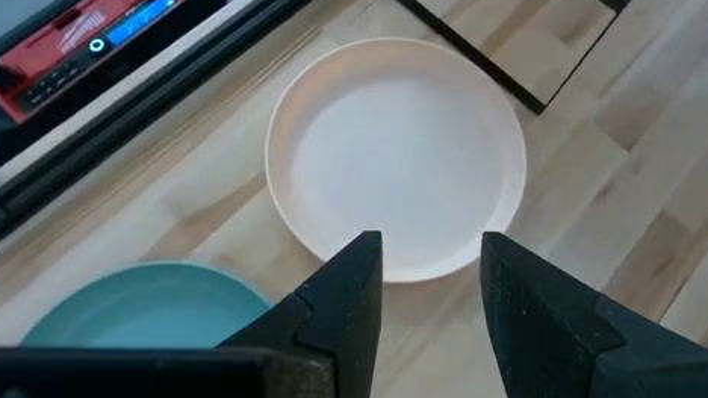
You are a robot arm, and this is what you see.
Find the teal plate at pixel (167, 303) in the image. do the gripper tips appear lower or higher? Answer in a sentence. The gripper tips are higher in the image.
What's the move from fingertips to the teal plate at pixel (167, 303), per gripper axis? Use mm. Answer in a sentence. The teal plate at pixel (167, 303) is 158 millimetres to the left, 135 millimetres down and 171 millimetres forward.
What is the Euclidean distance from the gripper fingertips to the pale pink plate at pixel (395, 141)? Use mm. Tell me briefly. Approximately 266 millimetres.
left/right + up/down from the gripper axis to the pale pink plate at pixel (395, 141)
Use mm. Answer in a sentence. The sideways and vertical offset from the gripper's axis to the pale pink plate at pixel (395, 141) is 9 millimetres to the left and 52 millimetres down.
